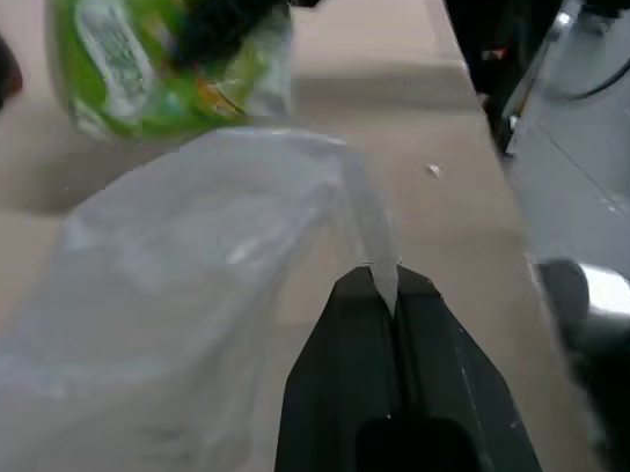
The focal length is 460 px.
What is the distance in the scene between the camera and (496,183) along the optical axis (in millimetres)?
252

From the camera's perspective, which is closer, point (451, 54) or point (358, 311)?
point (358, 311)

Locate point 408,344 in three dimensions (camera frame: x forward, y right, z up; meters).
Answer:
(0.067, 0.014, -0.016)

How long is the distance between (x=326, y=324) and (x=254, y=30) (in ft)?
0.64

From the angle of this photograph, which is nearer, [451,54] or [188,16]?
[188,16]

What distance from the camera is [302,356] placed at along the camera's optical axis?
0.227 ft

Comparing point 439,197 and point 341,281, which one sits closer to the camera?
point 341,281

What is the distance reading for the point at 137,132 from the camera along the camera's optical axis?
0.717ft

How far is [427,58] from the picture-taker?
13.88 inches

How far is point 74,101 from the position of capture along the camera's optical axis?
0.691 feet

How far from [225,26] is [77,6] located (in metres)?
0.06

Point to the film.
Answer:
[376, 245]

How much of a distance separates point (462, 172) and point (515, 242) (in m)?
0.06

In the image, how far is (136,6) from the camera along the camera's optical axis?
0.20 meters

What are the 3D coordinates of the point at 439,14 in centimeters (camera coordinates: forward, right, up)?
(41.2, 11.3, 20.1)

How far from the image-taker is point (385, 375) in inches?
2.44

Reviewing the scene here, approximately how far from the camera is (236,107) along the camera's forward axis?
0.24 m

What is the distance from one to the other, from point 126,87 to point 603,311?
0.35 m
